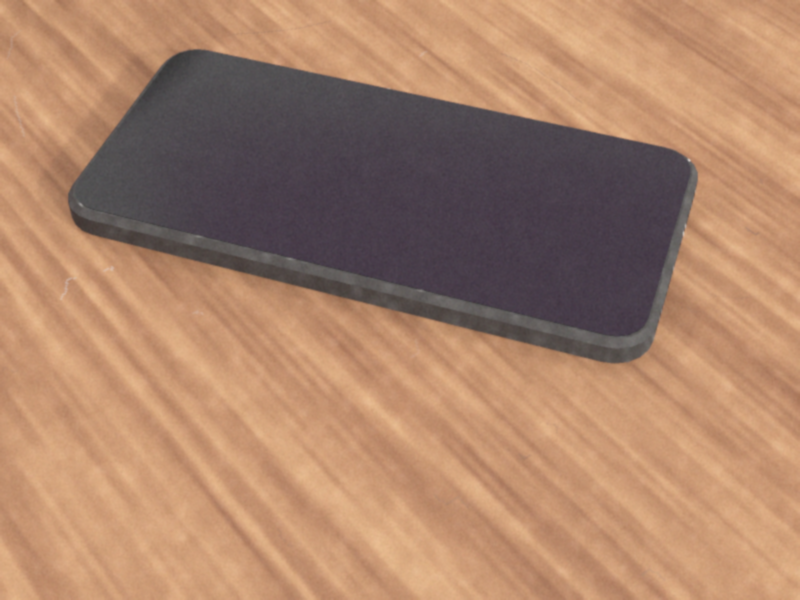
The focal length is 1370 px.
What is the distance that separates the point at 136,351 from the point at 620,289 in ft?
0.351

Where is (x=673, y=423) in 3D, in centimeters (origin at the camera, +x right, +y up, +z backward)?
(5.7, -2.6, -28.5)

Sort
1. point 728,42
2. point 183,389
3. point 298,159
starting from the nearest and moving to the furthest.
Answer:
point 183,389, point 298,159, point 728,42

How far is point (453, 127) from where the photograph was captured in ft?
1.108

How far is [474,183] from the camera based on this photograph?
324mm

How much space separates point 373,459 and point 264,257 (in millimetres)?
57

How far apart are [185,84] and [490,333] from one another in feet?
0.359

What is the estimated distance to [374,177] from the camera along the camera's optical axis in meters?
0.325

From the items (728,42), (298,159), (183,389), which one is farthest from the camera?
(728,42)

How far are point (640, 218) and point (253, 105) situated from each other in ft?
0.332

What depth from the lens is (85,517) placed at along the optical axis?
0.270 m

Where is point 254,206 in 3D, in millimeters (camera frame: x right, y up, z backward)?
(-34, 22, -319)

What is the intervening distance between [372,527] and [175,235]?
8.8 cm

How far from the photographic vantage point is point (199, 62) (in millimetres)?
356

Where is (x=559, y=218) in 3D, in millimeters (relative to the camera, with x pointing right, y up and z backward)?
(37, 19, -316)

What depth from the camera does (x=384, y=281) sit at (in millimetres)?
302

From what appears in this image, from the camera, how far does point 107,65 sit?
368 mm

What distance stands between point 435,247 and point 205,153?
0.064 metres

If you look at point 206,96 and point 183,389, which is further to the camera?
point 206,96

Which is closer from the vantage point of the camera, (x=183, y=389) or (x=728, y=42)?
(x=183, y=389)

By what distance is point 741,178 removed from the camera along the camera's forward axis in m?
0.337

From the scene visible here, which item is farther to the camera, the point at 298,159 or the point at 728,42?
the point at 728,42

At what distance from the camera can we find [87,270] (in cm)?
31.6
